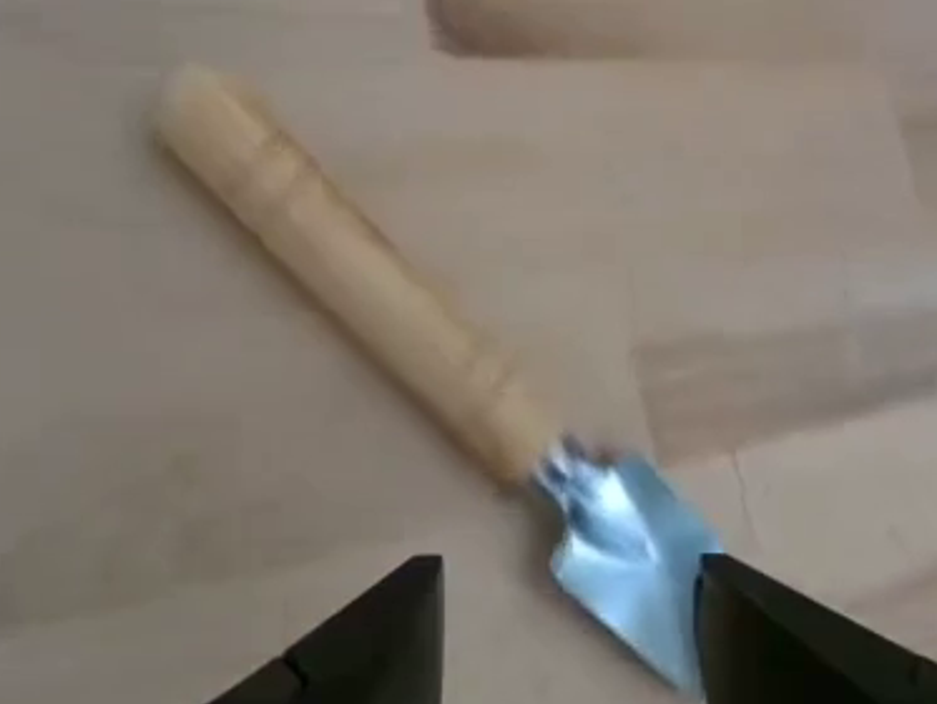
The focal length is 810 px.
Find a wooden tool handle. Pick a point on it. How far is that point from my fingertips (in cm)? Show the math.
Where the fingertips would meet: at (564, 585), depth ≈ 10.9 cm
Wooden tool handle: at (222, 132), depth ≈ 14.3 cm
Ahead = object depth - fingertip depth = 14.3 - 10.9 = 3.4 cm
Right of the fingertips ≈ -5.7 cm
Down from the fingertips ≈ -7.4 cm
Total distance = sqrt(ahead^2 + right^2 + down^2) = sqrt(3.4^2 + (-5.7)^2 + (-7.4)^2) = 9.9 cm
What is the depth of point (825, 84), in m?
0.212
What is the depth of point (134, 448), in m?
0.138
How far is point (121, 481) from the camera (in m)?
0.136
